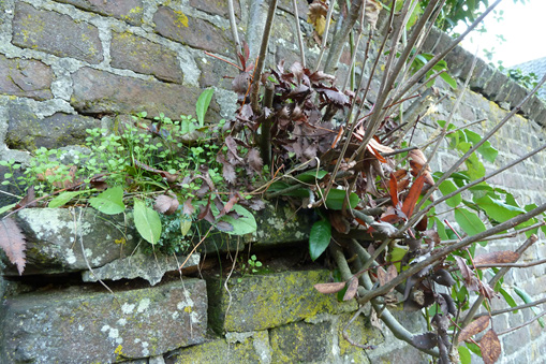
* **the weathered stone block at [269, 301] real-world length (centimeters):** 21.8
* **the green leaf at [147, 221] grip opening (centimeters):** 3.1
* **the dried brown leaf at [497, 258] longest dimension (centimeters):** 6.0
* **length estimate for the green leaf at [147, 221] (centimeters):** 5.8
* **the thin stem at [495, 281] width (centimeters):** 0.9
